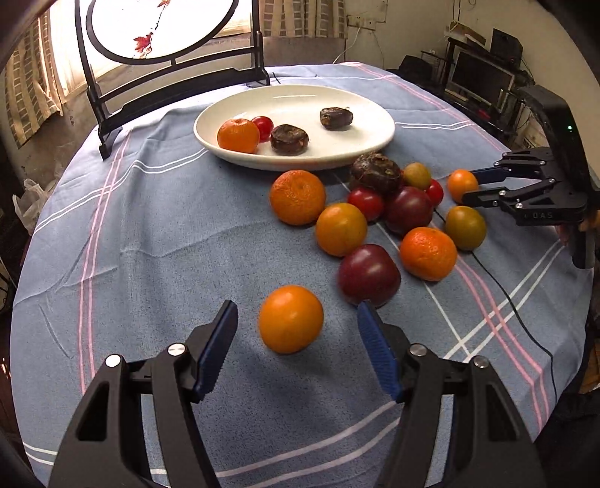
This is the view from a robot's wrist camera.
Seen from the camera, which is farther off, the spot at pixel column 243, row 413 or the spot at pixel column 289, row 229?
Answer: spot at pixel column 289, row 229
What's the distance between the spot at pixel column 243, row 413 and the spot at pixel column 199, row 133? (Unit: inches)
Answer: 10
Report the depth value at the spot at pixel column 116, row 273. (Unit: inches)
Answer: 6
Compare the spot at pixel column 199, row 133 with the spot at pixel column 374, row 196: which one is closer to the camera?
Answer: spot at pixel column 374, row 196
